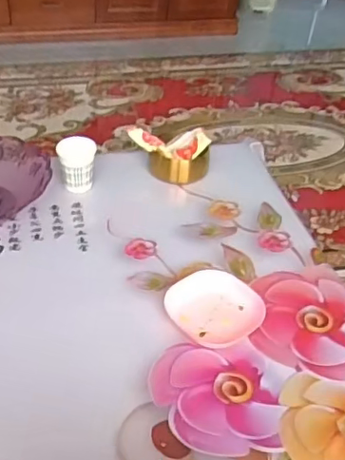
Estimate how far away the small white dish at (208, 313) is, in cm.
78.6
